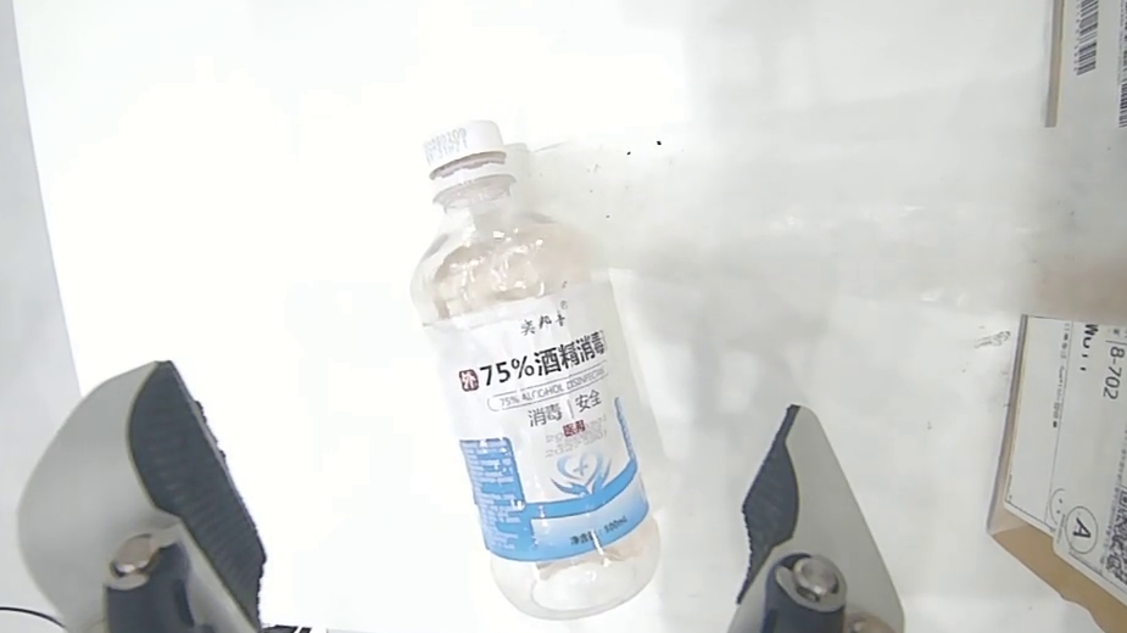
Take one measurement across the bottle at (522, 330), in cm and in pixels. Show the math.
True span: about 17.4 cm
Endpoints: (463, 125), (603, 609)
Span in the image = sqrt((603 - 463)^2 + (609 - 125)^2) = 504 px
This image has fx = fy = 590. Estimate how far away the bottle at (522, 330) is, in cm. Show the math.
Distance = focal length * true span / span in the image = 590 * 17.4 / 504 = 20.4 cm
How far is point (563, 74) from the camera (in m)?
0.23
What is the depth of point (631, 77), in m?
0.22
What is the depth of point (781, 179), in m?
0.22
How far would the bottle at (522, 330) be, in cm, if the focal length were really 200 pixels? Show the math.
Distance = focal length * true span / span in the image = 200 * 17.4 / 504 = 6.9 cm
